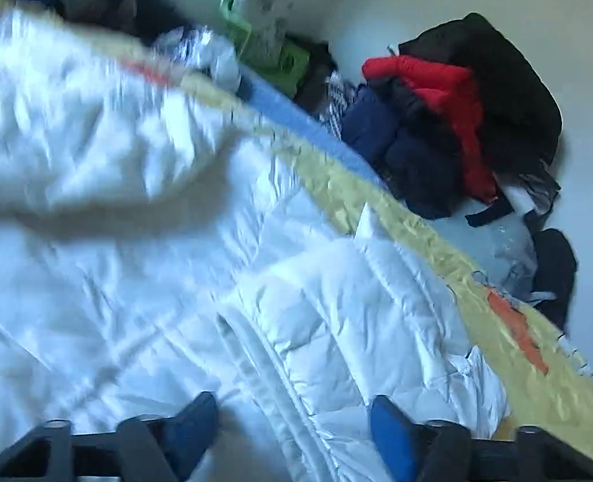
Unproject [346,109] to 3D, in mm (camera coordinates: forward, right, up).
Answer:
(1486, 177, 477)

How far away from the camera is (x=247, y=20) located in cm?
192.3

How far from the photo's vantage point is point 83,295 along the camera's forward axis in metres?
0.18

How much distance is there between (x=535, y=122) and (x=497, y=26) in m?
0.75

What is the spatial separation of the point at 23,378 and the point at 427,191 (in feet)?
4.65

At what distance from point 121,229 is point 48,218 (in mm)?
45

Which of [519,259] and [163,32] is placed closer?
[163,32]

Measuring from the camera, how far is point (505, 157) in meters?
1.44

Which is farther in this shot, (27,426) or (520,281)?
(520,281)

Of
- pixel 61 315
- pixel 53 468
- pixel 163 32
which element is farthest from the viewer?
pixel 163 32

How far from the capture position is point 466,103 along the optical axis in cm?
135.6

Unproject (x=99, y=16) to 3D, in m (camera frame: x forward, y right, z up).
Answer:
(0.641, -0.354, 0.424)

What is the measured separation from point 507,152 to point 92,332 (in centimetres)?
159.0

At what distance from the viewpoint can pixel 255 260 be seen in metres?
0.29

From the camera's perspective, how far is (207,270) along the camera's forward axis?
25.3 cm

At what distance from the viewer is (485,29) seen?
1.45 m

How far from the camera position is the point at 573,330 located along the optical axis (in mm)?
1588

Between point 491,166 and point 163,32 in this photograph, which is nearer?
point 163,32

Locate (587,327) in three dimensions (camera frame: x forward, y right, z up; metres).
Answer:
(1.543, 1.292, -0.337)

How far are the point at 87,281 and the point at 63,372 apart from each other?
6.1cm

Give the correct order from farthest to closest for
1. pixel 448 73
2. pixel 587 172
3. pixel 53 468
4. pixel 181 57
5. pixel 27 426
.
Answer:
pixel 587 172 → pixel 448 73 → pixel 181 57 → pixel 27 426 → pixel 53 468

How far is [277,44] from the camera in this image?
2.16m

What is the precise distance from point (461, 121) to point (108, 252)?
4.586 feet
